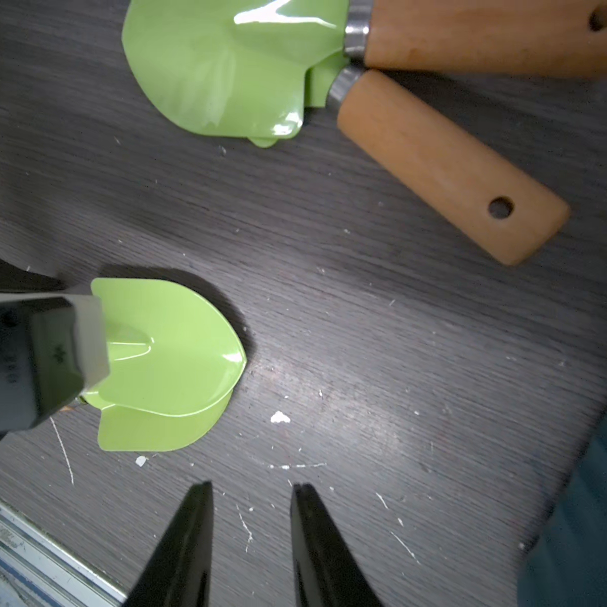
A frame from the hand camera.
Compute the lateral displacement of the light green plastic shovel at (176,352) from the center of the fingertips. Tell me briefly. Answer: Looks like 5 centimeters left.
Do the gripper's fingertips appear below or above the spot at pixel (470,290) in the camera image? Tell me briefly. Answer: In the camera image, the gripper's fingertips are below the spot at pixel (470,290).
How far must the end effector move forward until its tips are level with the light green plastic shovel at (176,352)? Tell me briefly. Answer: Estimated 10 centimeters.
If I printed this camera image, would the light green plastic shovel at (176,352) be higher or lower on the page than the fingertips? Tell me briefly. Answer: The light green plastic shovel at (176,352) is higher in the camera image.
